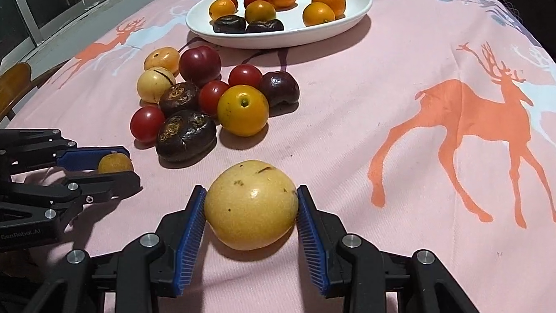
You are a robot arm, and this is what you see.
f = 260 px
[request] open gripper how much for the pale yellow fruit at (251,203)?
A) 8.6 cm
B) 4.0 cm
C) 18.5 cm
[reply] B
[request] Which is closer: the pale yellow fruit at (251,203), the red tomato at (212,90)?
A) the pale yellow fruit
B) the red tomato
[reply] A
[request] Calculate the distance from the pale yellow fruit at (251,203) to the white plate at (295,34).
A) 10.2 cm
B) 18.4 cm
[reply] B
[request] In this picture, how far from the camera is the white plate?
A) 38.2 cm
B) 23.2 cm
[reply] B
